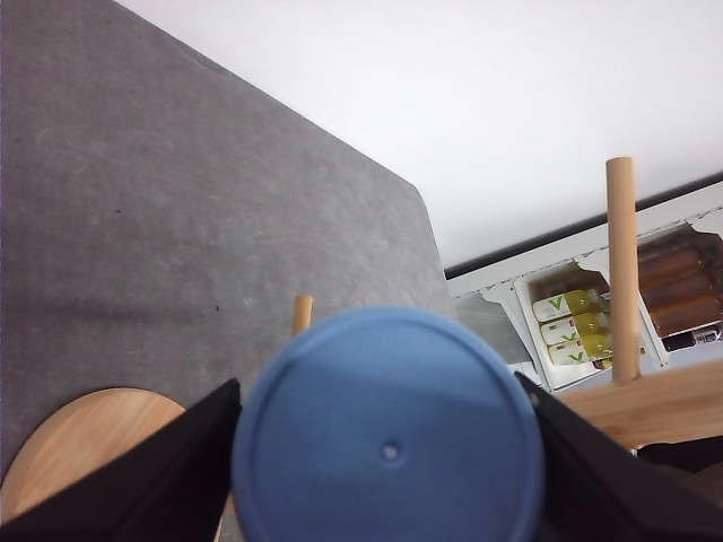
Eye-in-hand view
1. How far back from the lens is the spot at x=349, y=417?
Around 9.4 centimeters
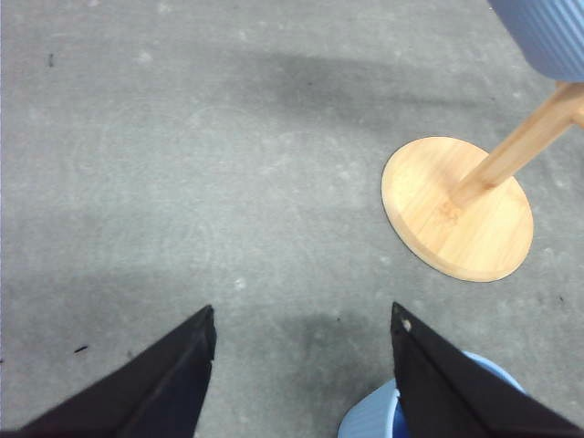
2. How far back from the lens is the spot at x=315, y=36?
Around 46.7 centimeters
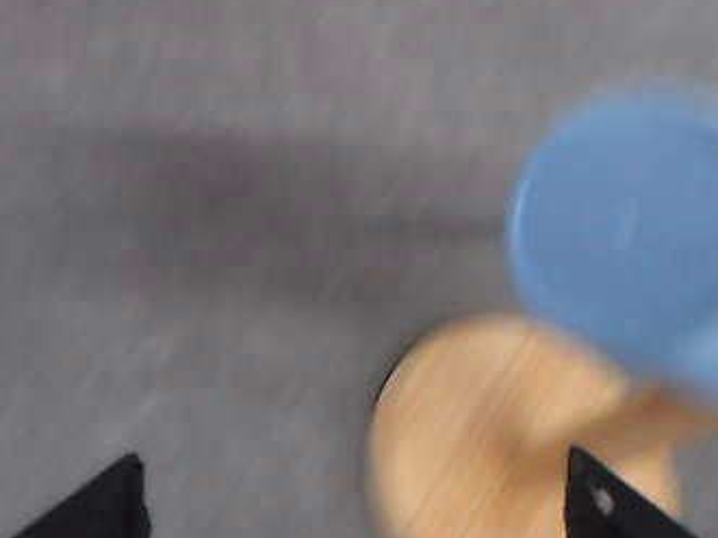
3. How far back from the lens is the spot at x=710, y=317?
Around 19.3 centimeters
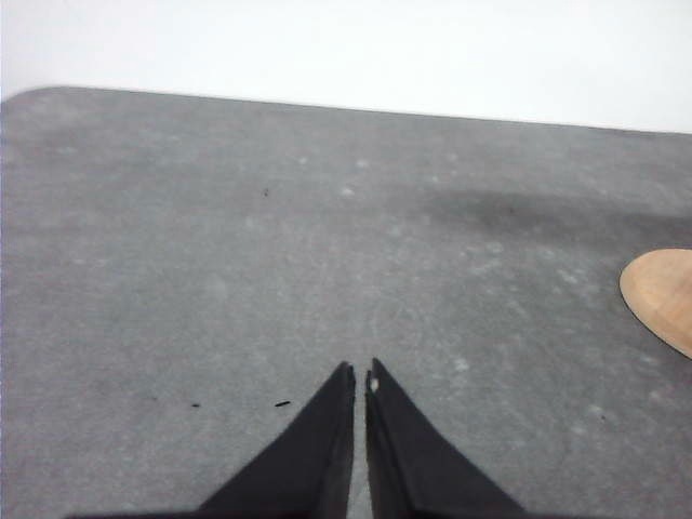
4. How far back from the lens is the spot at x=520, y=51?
Around 66.8 centimeters
